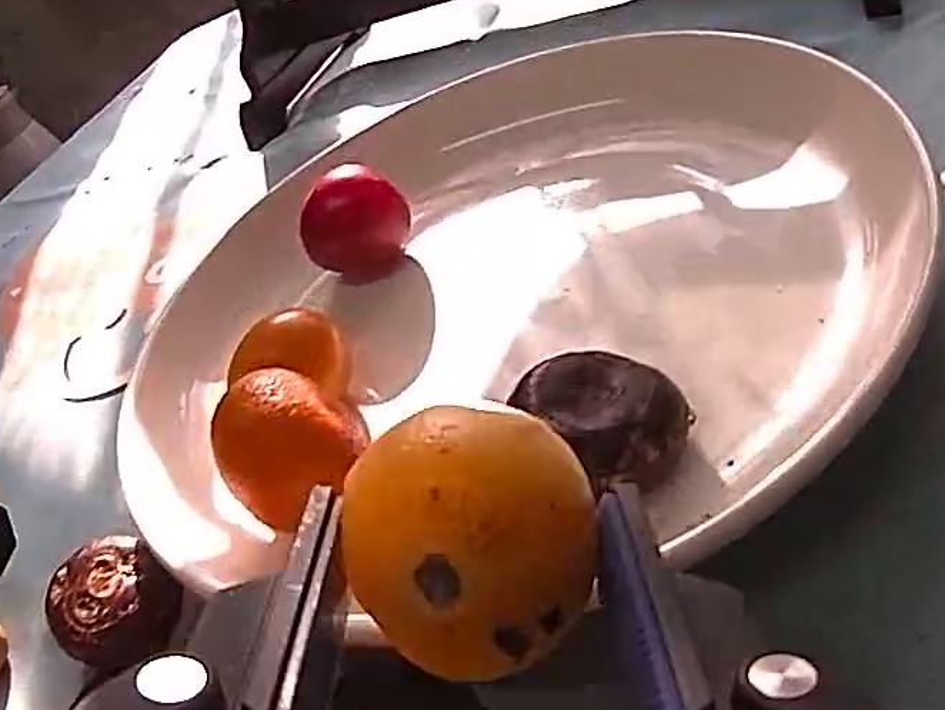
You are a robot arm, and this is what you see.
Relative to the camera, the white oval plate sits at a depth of 26 centimetres.
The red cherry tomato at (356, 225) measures 4 centimetres across.
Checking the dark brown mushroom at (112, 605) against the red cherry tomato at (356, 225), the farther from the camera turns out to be the red cherry tomato.
